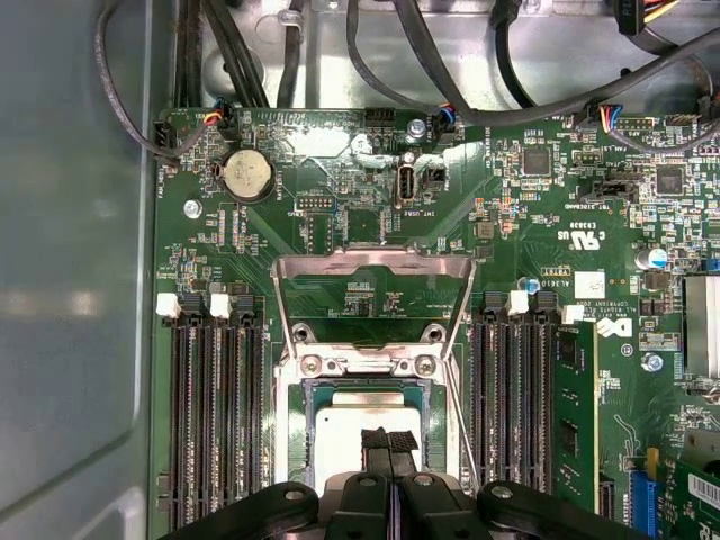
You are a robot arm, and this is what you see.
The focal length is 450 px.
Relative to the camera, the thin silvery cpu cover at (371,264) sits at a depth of 0.187 m.
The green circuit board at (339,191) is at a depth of 0.189 m.
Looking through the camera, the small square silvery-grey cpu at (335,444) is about 0.176 m away.
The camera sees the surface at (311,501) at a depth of 0.097 m.
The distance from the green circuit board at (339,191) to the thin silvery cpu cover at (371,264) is 0.034 m.
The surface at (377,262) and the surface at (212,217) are 0.072 m apart.
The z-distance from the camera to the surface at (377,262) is 0.187 m.
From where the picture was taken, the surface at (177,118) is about 0.189 m away.
